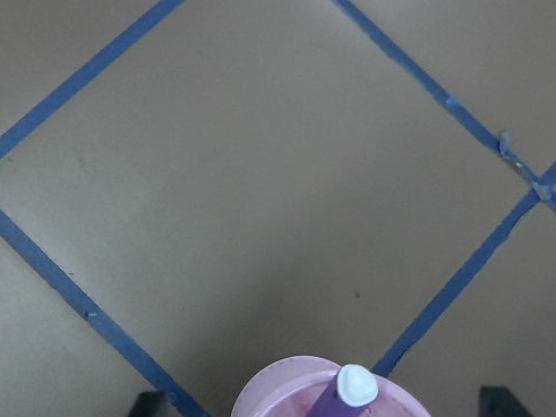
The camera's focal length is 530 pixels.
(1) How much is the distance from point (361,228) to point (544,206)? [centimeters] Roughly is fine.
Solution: 12 cm.
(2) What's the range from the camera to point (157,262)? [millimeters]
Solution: 297 mm.
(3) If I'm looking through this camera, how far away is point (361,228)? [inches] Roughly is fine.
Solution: 12 in.
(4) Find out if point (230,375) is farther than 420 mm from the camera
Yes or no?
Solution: No.
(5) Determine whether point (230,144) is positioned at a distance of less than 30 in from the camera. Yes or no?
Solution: Yes.
